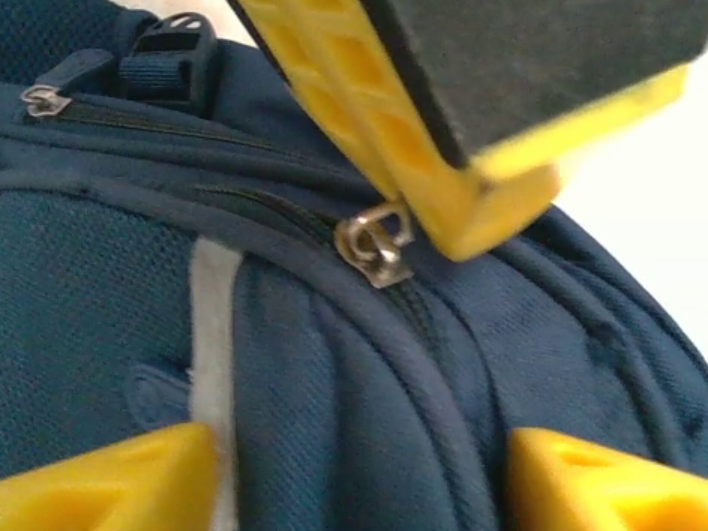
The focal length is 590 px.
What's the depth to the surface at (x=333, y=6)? 2.4 inches
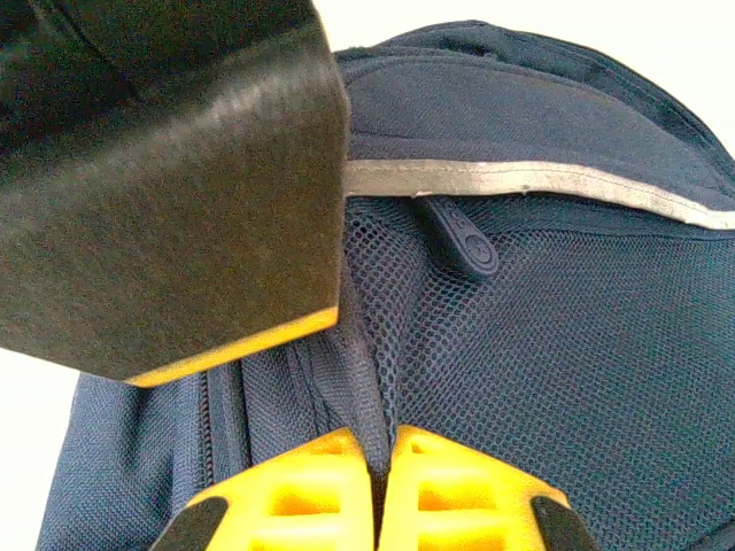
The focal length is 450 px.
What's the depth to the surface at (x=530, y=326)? 5.0 inches
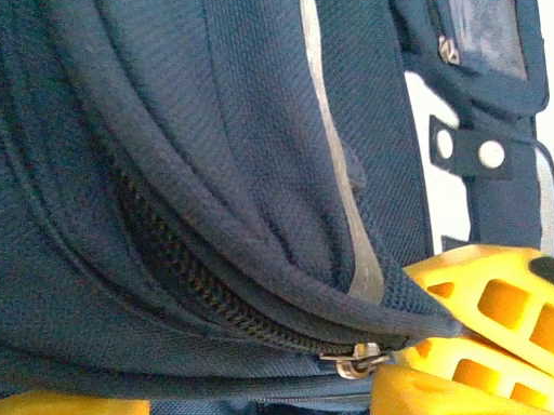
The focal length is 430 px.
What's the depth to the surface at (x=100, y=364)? 3.0 inches
